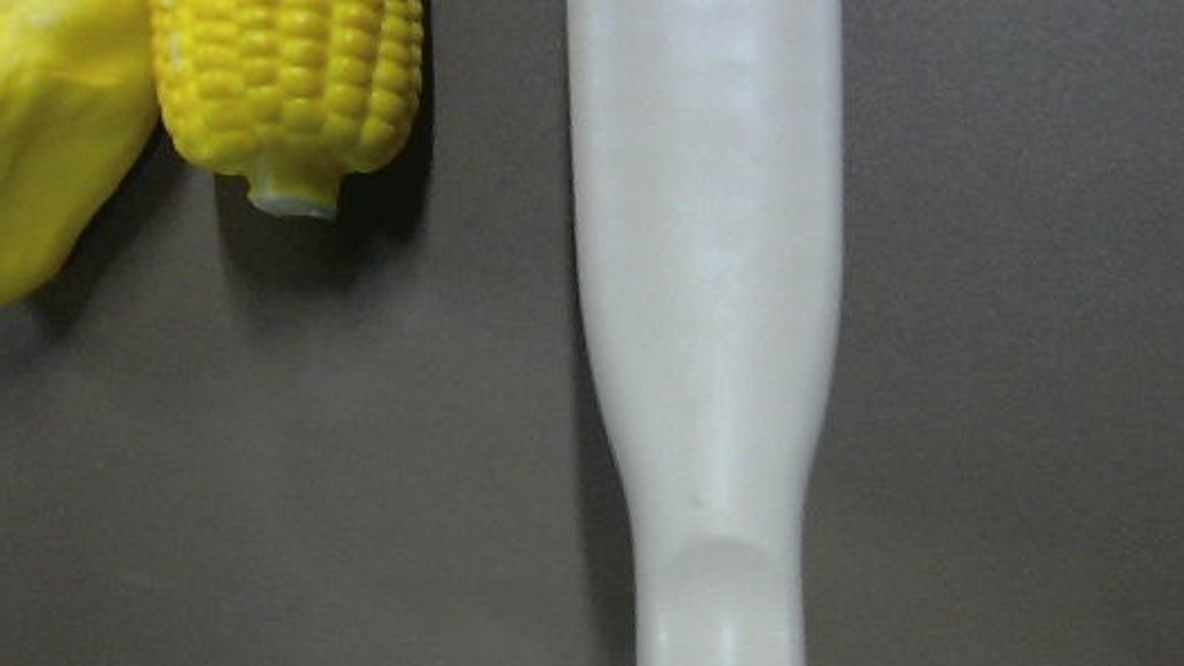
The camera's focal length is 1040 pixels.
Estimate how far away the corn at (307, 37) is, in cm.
18.9
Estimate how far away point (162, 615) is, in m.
0.251
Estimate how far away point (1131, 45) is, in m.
0.200
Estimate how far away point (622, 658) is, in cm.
23.0
